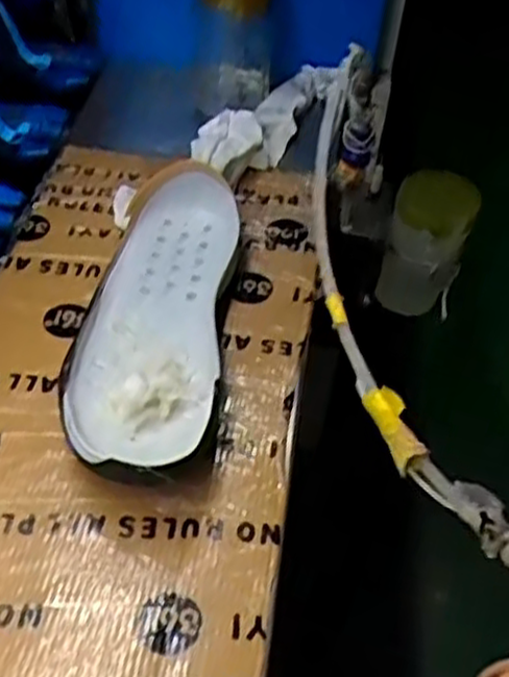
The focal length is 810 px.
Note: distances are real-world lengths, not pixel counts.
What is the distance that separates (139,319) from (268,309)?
0.10m

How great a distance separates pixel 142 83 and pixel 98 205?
0.553ft

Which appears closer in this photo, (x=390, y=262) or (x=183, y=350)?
(x=183, y=350)

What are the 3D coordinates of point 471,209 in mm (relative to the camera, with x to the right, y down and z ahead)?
(202, -120, 757)

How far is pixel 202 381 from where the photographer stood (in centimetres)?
49.6

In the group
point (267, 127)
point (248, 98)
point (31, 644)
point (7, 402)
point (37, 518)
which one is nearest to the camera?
point (31, 644)

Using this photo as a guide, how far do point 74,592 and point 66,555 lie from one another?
22mm

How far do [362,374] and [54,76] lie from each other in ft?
1.89

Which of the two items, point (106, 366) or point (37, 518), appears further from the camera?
point (106, 366)

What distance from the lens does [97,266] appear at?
1.967 feet

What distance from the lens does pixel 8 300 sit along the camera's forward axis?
0.57 meters

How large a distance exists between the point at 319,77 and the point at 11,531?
52.9cm

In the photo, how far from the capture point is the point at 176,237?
0.60 m

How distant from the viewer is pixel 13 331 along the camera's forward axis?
0.55 m

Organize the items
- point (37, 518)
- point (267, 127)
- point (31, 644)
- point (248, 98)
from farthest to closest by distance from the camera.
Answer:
point (248, 98) > point (267, 127) > point (37, 518) > point (31, 644)

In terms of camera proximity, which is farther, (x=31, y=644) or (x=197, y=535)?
(x=197, y=535)

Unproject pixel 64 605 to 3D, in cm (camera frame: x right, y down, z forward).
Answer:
(-9.9, 13.9, 42.0)

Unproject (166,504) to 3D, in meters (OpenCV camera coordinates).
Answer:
(-0.051, 0.096, 0.468)

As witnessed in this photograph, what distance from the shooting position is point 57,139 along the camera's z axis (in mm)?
793

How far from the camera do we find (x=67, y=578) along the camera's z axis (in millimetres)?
430

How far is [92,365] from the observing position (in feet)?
1.67

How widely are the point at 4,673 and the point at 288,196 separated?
422 millimetres

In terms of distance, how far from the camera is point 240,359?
55.1 cm
